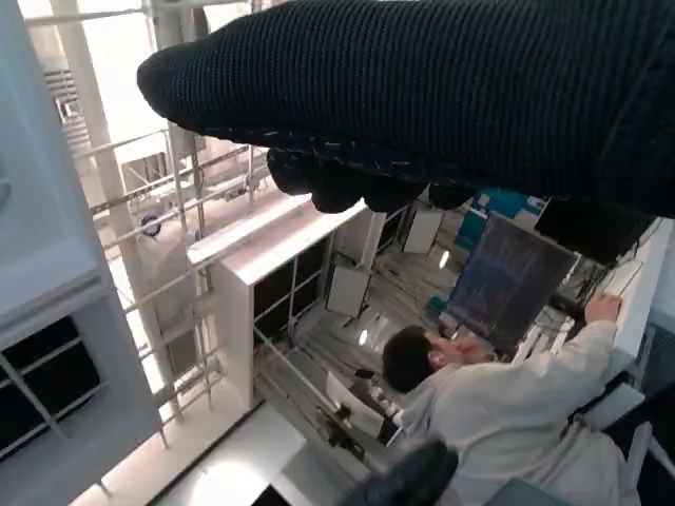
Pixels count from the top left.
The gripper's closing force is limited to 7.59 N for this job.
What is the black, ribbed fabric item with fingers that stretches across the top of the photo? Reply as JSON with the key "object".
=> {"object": "glove"}
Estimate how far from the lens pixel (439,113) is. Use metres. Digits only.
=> 0.063
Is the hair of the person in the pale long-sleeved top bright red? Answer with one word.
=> No
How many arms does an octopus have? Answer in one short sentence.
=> An octopus has eight arms.
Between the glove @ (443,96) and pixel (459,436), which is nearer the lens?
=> glove @ (443,96)
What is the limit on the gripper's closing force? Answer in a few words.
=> 7.59 N
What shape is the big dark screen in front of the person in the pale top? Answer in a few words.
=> A rectangle
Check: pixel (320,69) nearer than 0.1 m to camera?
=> yes
